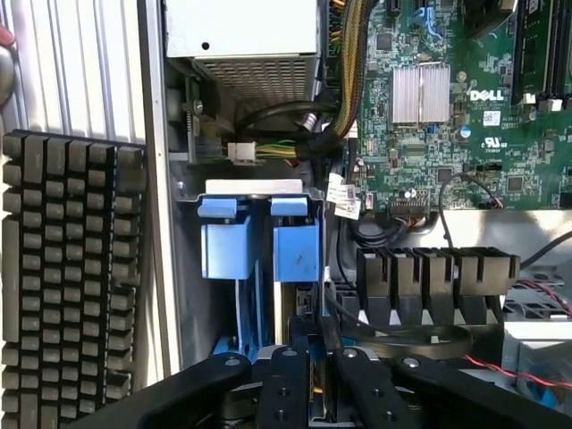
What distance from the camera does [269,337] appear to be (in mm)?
212

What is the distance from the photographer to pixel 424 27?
270 millimetres

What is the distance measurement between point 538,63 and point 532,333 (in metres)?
0.192

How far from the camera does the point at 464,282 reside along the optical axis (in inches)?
8.95

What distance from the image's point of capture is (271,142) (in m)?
0.225

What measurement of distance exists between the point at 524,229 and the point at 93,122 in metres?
0.398

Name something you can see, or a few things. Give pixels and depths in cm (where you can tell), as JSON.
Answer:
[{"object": "motherboard", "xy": [446, 116], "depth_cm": 27.6}, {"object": "disk", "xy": [305, 315]}, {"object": "black keyboard", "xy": [63, 269], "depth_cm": 30.9}]

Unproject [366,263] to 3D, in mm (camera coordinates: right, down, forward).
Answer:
(53, 29, 231)

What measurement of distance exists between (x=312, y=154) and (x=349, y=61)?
59mm

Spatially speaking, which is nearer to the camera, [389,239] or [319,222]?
[319,222]

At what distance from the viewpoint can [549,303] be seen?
25.1cm

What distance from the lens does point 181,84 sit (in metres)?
0.168

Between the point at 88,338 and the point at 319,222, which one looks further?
the point at 88,338

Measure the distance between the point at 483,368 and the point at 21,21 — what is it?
46.7 centimetres

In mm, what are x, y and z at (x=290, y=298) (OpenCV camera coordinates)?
(3, 40, 176)

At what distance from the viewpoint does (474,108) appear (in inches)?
11.14

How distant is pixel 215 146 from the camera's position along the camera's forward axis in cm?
17.6

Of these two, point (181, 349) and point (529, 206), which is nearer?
point (181, 349)
